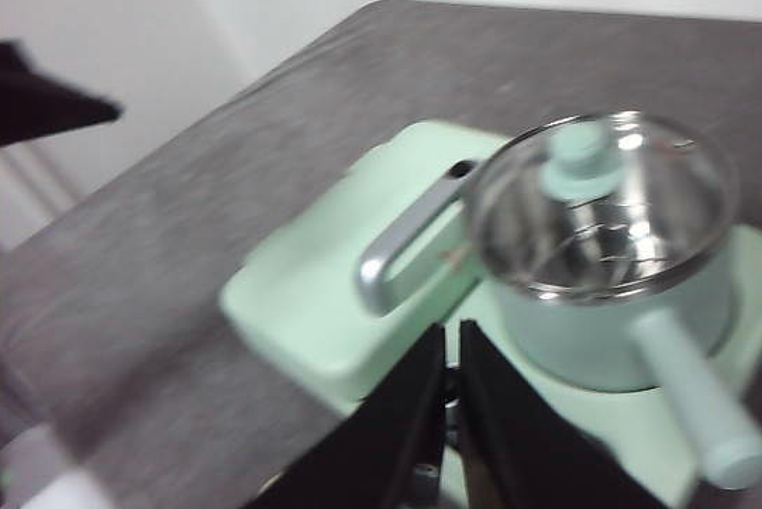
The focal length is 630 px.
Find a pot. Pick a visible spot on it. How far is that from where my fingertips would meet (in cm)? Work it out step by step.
Where the fingertips would meet: at (454, 343), depth ≈ 12.3 cm
Pot: at (599, 217), depth ≈ 40.3 cm
Ahead = object depth - fingertip depth = 40.3 - 12.3 = 28.0 cm
Right of the fingertips ≈ 9.4 cm
Down from the fingertips ≈ -1.3 cm
Straight-line distance = √(ahead² + right² + down²) = √(28.0² + 9.4² + (-1.3)²) = 29.6 cm
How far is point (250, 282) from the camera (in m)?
0.491
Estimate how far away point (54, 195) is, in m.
1.499
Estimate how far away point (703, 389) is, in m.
0.294
